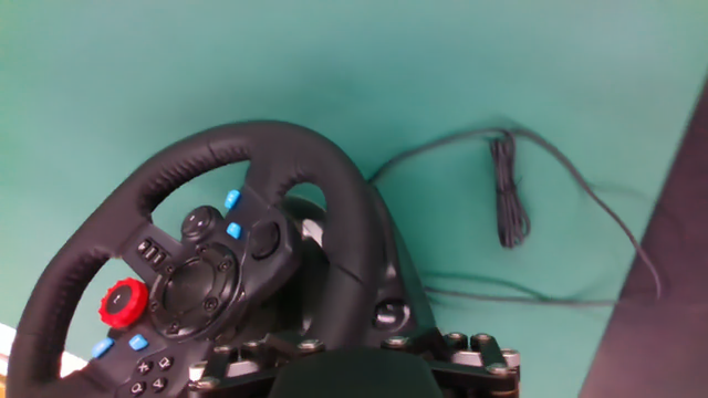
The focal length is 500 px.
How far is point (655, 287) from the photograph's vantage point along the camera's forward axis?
1.520 ft

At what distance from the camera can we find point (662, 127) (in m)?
0.44

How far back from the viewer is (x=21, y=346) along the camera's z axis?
0.34 meters

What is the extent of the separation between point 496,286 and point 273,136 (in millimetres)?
262

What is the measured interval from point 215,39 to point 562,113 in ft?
1.06

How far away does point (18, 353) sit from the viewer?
34.3 centimetres

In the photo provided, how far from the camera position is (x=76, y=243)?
0.38 meters

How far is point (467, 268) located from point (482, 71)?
0.598 ft

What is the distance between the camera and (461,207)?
0.47 metres

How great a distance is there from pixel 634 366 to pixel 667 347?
3.5cm

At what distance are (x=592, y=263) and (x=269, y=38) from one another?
1.196 ft

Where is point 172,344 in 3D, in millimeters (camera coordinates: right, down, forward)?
(-117, 87, 314)

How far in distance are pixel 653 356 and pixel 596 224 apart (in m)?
0.14

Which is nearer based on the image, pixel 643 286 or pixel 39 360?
pixel 39 360

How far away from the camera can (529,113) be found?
45.1 centimetres

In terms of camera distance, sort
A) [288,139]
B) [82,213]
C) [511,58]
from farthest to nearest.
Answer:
[82,213], [511,58], [288,139]

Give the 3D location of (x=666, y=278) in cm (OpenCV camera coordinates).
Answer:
(28.4, 6.6, 46.1)

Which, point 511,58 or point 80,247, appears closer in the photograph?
point 80,247

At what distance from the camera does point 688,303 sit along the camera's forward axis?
0.46 metres

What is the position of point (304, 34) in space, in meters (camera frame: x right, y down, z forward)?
(-0.049, -0.157, 0.458)

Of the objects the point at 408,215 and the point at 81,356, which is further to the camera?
the point at 81,356

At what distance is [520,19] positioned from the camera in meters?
0.44

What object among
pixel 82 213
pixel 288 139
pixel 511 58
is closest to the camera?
pixel 288 139
